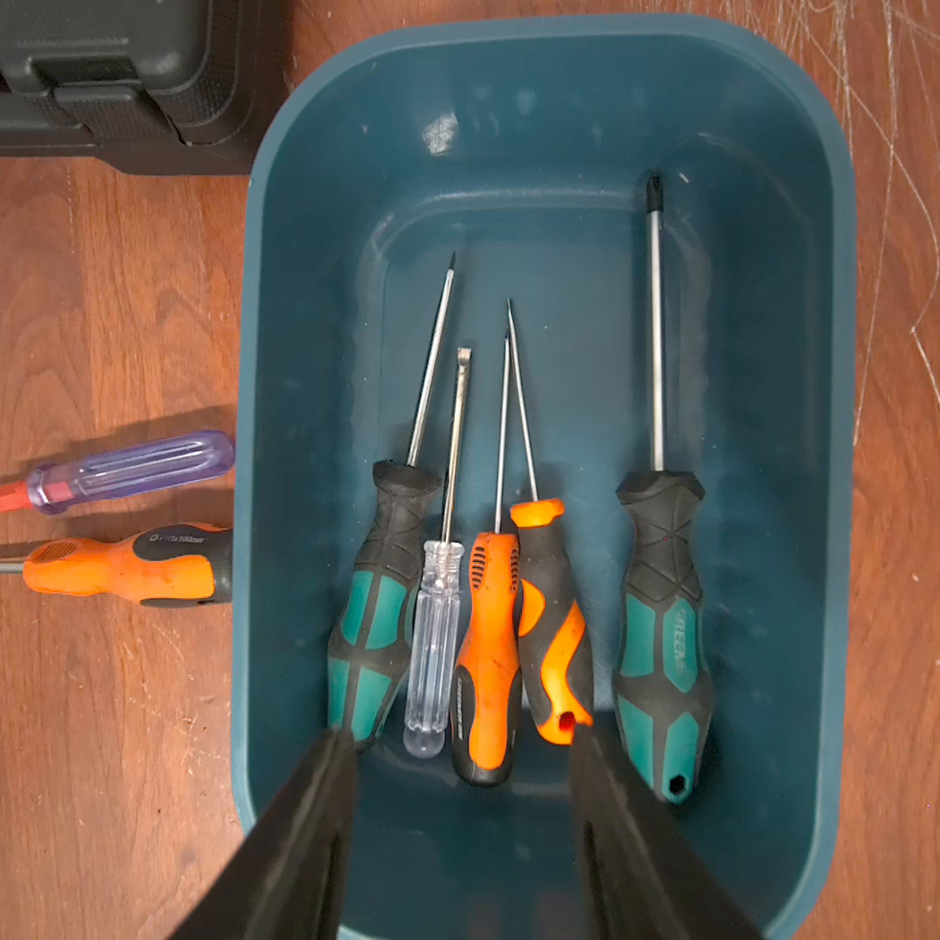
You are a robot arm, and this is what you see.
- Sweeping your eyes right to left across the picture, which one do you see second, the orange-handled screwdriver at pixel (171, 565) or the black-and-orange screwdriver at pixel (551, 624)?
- The orange-handled screwdriver
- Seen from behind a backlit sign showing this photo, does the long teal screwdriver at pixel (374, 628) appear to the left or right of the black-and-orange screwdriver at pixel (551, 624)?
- Right
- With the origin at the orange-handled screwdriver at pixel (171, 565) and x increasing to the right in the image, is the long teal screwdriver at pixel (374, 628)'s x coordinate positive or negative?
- Positive
